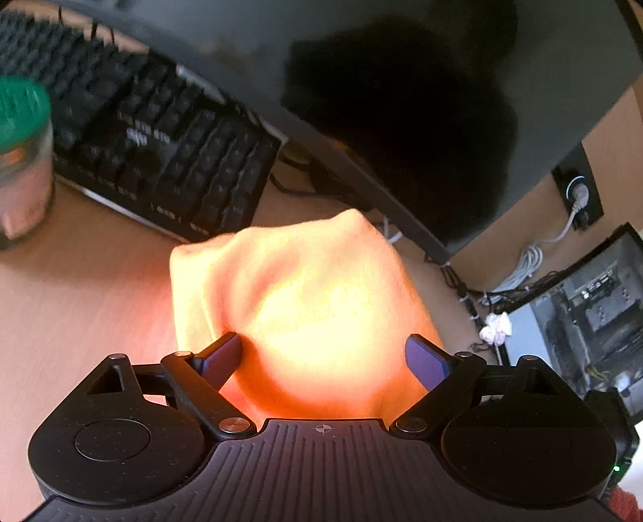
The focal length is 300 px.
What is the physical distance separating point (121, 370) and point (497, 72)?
0.896 ft

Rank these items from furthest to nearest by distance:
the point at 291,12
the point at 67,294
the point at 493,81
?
the point at 493,81, the point at 291,12, the point at 67,294

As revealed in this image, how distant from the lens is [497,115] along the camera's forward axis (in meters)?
0.183

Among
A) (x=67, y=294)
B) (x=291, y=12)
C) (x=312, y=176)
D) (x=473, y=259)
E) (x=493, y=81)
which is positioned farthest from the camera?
(x=473, y=259)

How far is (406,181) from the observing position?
0.224 m

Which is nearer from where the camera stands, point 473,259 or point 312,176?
point 312,176

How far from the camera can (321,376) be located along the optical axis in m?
0.128

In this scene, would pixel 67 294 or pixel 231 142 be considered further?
pixel 231 142

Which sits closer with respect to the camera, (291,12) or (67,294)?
(67,294)

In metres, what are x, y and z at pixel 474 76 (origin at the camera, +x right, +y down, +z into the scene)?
(0.109, -0.137, 0.164)

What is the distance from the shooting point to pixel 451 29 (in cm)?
14.2

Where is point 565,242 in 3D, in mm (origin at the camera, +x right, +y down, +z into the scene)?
(520, -56, 491)

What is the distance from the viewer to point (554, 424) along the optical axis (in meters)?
0.050

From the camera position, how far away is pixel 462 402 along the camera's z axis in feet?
0.235

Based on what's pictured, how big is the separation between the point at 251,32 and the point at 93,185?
0.133 metres

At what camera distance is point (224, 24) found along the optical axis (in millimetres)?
137

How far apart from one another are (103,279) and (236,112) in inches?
6.36

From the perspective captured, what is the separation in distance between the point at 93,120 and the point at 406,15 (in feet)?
0.681

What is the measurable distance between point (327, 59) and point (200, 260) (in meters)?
0.145

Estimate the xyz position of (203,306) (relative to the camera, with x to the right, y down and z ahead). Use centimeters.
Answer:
(-5.4, 1.7, 13.1)

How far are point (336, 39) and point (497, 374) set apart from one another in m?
0.197

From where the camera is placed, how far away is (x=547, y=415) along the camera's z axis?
54 millimetres

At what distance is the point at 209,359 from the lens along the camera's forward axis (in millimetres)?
102
